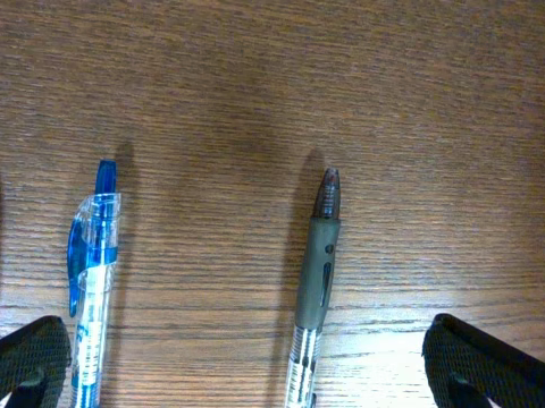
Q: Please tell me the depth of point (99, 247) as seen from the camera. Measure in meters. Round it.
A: 0.11
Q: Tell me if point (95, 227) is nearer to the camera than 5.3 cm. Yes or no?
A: No
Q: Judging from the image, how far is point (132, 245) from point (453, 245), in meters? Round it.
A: 0.12
